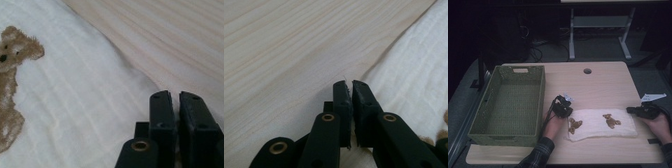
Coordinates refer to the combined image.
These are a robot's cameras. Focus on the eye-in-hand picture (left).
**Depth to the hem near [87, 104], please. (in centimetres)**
13.0 centimetres.

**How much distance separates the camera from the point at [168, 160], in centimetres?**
7.2 centimetres.

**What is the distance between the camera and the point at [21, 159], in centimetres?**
12.3 centimetres.

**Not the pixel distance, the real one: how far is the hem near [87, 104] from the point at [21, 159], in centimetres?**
4.3 centimetres.

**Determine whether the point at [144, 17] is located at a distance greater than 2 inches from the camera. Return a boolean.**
True

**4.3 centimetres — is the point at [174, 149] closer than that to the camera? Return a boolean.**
False

